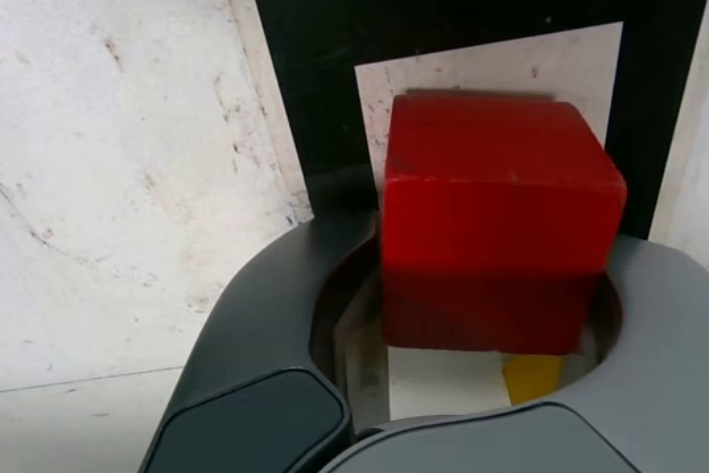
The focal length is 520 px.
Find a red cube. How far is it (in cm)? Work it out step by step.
Position in the image: (501, 216)
Edge pixels: (382, 216), (618, 229)
Size in pixels = √((618 − 382)² + (229 − 216)²) = 236 px
Physical size ≈ 4.1 cm
Depth = focal length × physical size ÷ size in pixels = 520 × 4.1 ÷ 236 = 9.0 cm
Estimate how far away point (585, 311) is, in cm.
9.8
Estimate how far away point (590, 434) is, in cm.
6.0
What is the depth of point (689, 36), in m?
0.116
